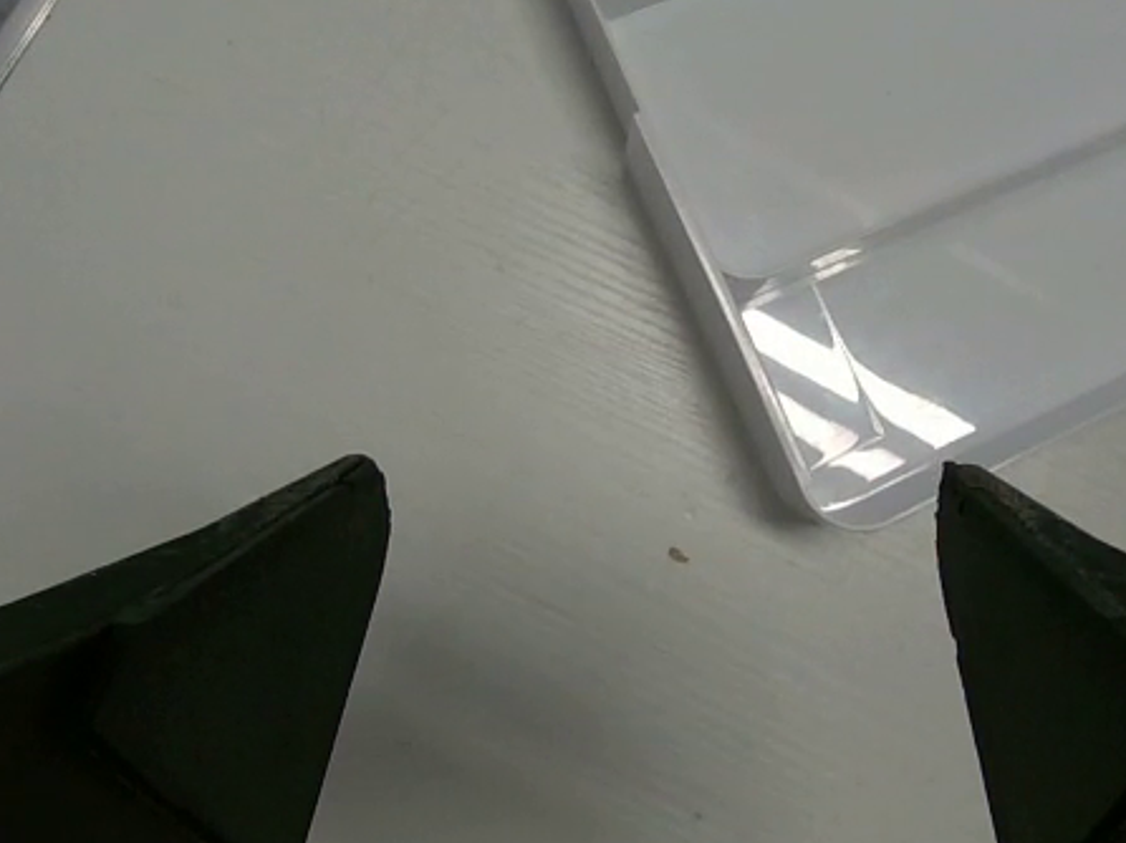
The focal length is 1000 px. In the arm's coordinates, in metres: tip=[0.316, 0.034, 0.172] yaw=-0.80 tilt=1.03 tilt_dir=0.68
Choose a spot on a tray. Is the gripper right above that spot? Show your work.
Tray: pixel (1033, 76)
Spot straight below the gripper: (600, 497)
Gap right in the picture ≈ 0.144 m
Gap up in the picture ≈ 0.142 m
Picture right, in the arm's axes = (cos(yaw), sin(yaw)) = (cos(-0.80), sin(-0.80)) = (0.697, -0.717)
Picture up, in the arm's axes = (-sin(yaw), cos(yaw)) = (0.717, 0.697)
Move = gap right × picture right + gap up × picture up = 0.144 × (0.697, -0.717) + 0.142 × (0.717, 0.697) = (0.202, -0.004) m
Target = tip + move = (0.316, 0.034) + (0.202, -0.004) = (0.518, 0.030) m
Distance to move = √(0.202² + (-0.004)²) = 0.202 m
Lined up (within 0.02 m)? 0.202 ≥ 0.02, so no
